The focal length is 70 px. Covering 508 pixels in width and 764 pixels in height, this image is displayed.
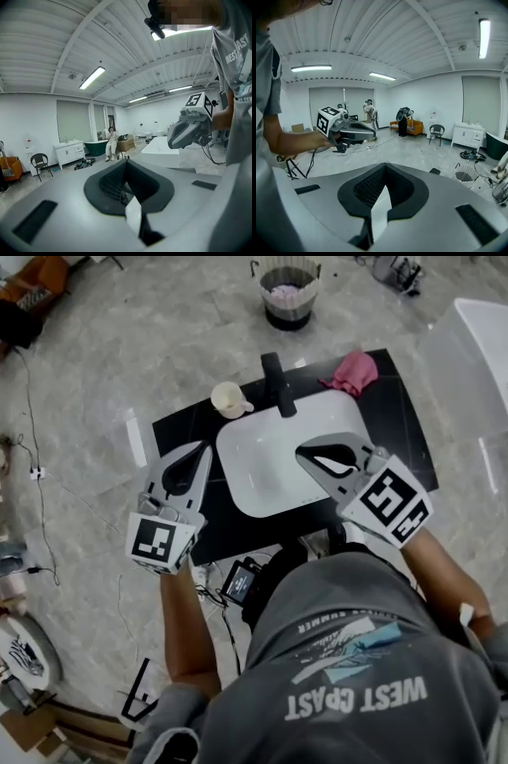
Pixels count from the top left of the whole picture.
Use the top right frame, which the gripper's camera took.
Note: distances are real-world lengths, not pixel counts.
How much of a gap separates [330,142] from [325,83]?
4.083 m

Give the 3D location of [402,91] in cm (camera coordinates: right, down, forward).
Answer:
(112.6, -187.4, 376.1)

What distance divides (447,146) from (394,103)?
11.393 feet

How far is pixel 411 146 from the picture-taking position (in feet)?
7.717

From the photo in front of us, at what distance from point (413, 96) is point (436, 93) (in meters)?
1.087

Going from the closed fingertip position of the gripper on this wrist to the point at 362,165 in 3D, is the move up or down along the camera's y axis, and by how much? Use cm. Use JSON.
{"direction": "down", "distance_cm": 85.3}

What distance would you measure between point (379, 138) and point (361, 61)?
2835 millimetres

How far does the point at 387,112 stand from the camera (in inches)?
187.10

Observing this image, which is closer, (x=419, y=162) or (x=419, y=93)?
(x=419, y=162)

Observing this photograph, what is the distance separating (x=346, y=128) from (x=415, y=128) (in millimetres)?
3118

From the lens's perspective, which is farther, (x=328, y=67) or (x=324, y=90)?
(x=324, y=90)

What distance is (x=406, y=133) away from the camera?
3.475 m

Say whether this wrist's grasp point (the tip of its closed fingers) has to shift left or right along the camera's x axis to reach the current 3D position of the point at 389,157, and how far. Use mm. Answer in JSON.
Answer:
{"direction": "right", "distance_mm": 195}

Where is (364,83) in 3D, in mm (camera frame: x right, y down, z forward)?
(-963, -2308, 3693)

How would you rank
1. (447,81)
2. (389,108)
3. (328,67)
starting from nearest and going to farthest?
(328,67)
(447,81)
(389,108)

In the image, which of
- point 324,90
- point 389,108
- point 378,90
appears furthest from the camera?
point 389,108

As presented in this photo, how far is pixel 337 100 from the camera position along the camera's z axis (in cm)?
330.4

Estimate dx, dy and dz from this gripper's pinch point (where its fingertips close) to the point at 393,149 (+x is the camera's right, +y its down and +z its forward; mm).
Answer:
(358, 676, 2130)

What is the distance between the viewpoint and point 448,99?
213.7 cm

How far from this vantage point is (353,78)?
317.3cm

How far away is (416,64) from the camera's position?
2043 mm

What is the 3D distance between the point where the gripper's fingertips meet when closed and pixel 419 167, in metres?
1.758

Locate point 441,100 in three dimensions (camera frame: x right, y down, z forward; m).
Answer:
(2.333, -1.020, 2.370)

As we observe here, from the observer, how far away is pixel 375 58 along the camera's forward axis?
6.111 feet

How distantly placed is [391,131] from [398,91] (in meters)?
2.338

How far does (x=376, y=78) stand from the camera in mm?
3389
